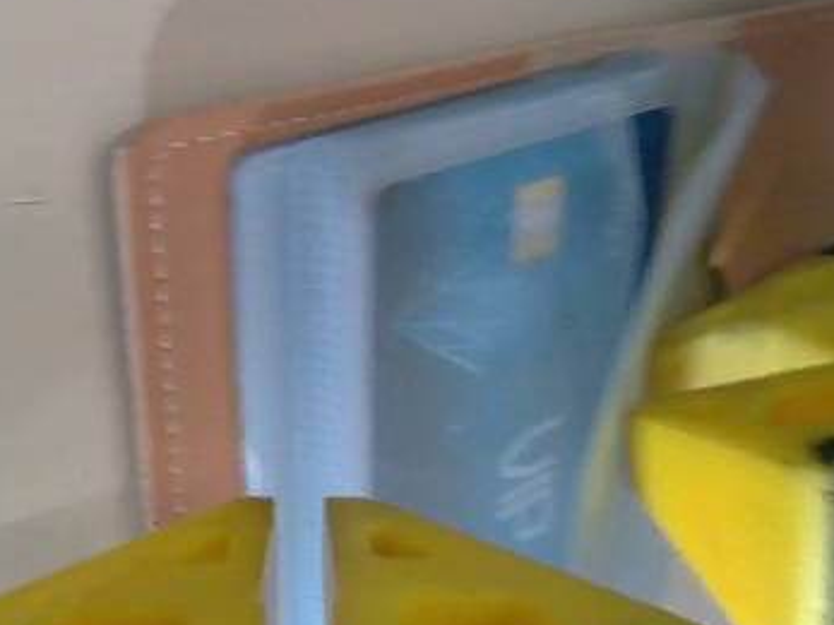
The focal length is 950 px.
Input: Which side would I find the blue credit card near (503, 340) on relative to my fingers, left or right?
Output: right
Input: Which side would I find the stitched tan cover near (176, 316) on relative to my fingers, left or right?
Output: left
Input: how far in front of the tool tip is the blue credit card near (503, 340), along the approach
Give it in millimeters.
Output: 35
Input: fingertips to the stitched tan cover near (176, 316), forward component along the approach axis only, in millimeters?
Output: 25
